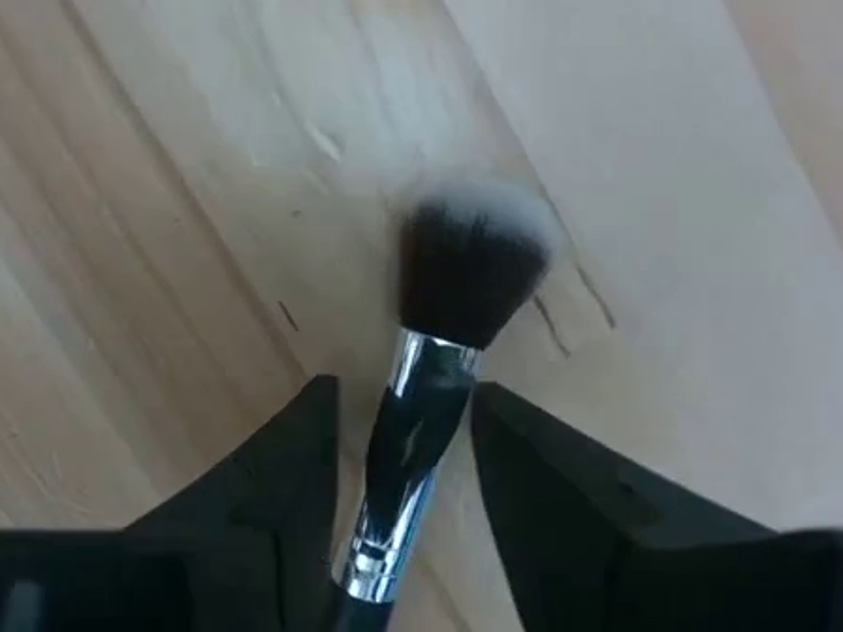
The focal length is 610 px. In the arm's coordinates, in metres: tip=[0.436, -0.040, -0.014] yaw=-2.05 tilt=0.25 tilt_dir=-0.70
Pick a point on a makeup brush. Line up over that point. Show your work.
Makeup brush: at (445, 339)
Where the gripper would land: (407, 399)
Offset right in the picture: about 0.005 m
Offset up in the picture: about 0.013 m
Picture right, in the arm's axes = (cos(yaw), sin(yaw)) = (cos(-2.05), sin(-2.05)) = (-0.461, -0.887)
Picture up, in the arm's axes = (-sin(yaw), cos(yaw)) = (0.887, -0.461)
Move = offset right * picture right + offset up * picture up = 0.005 * (-0.461, -0.887) + 0.013 * (0.887, -0.461) = (0.009, -0.010) m
Goal = tip + move = (0.436, -0.040) + (0.009, -0.010) = (0.445, -0.050) m
Distance to move = sqrt(0.009^2 + (-0.010)^2) = 0.013 m
Lined up before the move (within 0.02 m)? 0.013 < 0.02, so yes
